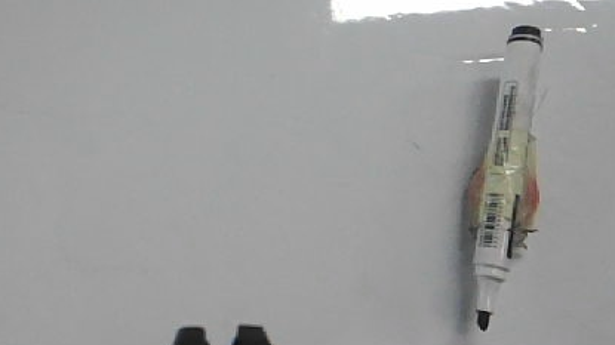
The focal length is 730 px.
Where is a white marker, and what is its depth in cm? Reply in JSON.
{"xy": [510, 193], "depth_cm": 31.1}
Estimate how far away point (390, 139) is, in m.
0.345
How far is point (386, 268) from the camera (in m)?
0.327
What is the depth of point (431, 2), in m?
0.367
